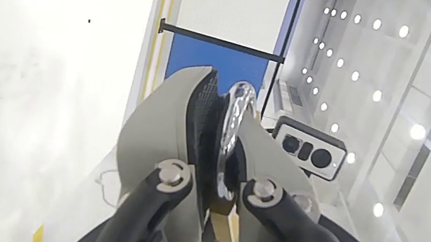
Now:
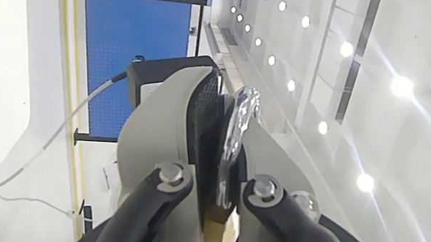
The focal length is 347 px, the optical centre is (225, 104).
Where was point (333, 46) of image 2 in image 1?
[403, 126]
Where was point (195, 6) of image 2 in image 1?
[272, 63]
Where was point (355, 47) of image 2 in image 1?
[428, 132]
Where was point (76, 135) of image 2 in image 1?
hidden
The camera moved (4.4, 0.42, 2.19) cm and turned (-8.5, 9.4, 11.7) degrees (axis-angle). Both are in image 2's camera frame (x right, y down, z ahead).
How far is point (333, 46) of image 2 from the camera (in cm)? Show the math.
Match in image 1: (403, 126)
Lens distortion: small
Without the rotation = (403, 126) rotated by (8.5, -9.4, -11.7) degrees = (333, 46)
Shift in x = 333 - 333 = 0 px, too small to triangulate
Estimated depth ~ 627.4 cm
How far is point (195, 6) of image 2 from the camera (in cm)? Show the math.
Match in image 1: (272, 63)
Lens distortion: small
Without the rotation = (272, 63) rotated by (8.5, -9.4, -11.7) degrees = (201, 7)
Shift in x = 201 - 195 = 6 px, too small to triangulate
Estimated depth ~ 313.9 cm
